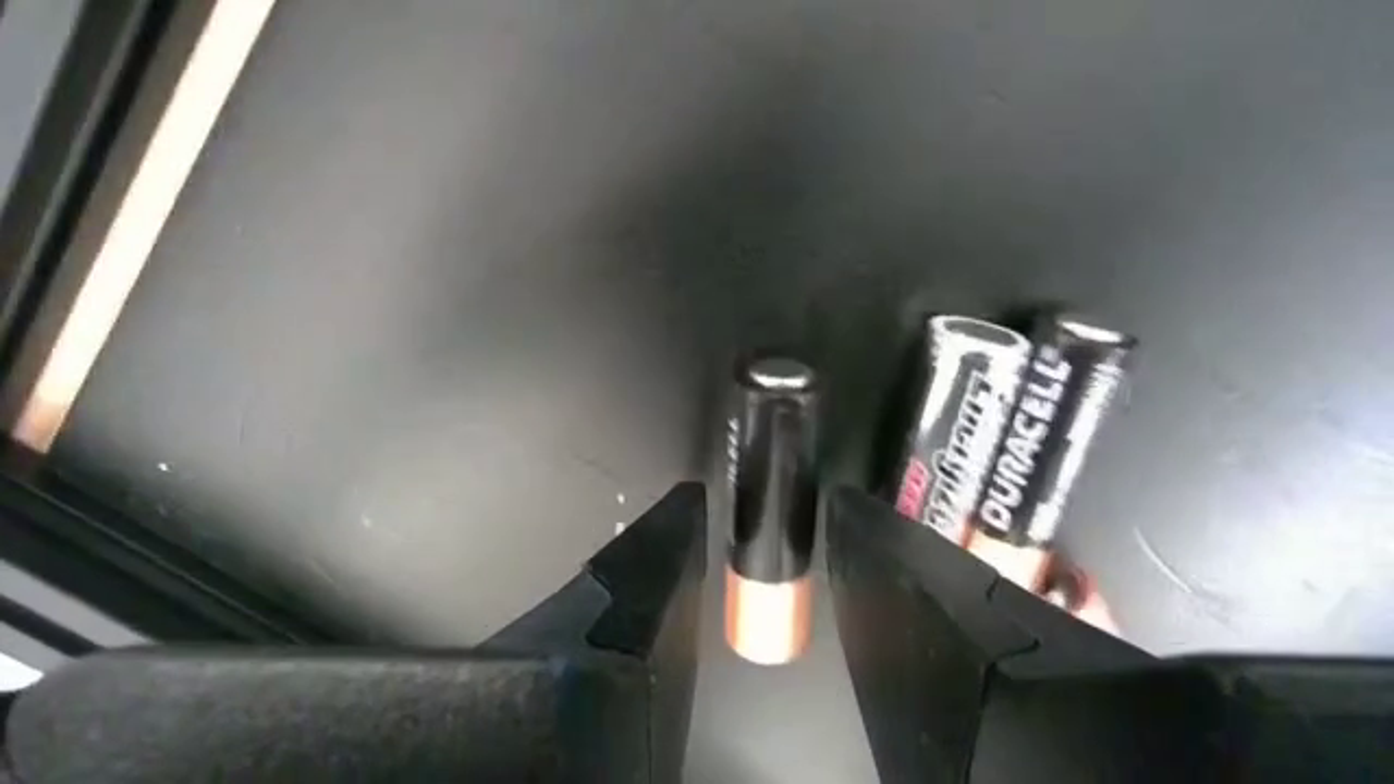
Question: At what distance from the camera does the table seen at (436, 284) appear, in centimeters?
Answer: Approx. 10.4 cm

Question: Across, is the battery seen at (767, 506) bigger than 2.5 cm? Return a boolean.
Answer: False

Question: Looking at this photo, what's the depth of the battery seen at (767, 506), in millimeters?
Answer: Approx. 103 mm

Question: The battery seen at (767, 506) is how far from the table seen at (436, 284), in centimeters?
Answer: Approx. 5.9 cm

